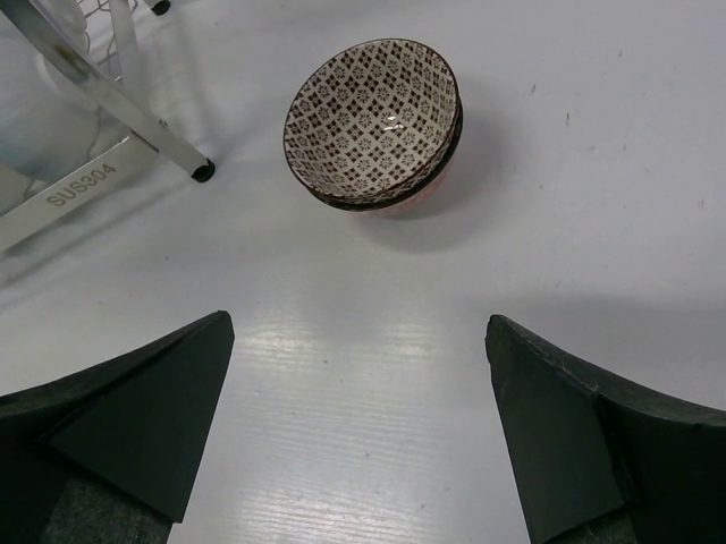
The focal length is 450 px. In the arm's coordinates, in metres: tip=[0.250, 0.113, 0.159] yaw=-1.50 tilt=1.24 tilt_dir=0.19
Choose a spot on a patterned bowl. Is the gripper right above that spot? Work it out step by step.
Patterned bowl: at (371, 119)
Going straight down, the gripper lands at: (449, 376)
Error right in the picture ≈ -0.041 m
Error up in the picture ≈ 0.185 m
Picture right, in the arm's axes = (cos(yaw), sin(yaw)) = (cos(-1.50), sin(-1.50)) = (0.071, -0.997)
Picture up, in the arm's axes = (-sin(yaw), cos(yaw)) = (0.997, 0.071)
Move = error right × picture right + error up × picture up = -0.041 × (0.071, -0.997) + 0.185 × (0.997, 0.071) = (0.182, 0.054) m
New position = tip + move = (0.250, 0.113) + (0.182, 0.054) = (0.432, 0.167) m
Distance to move = √(0.182² + 0.054²) = 0.190 m
Lined up (within 0.02 m)? 0.190 ≥ 0.02, so no
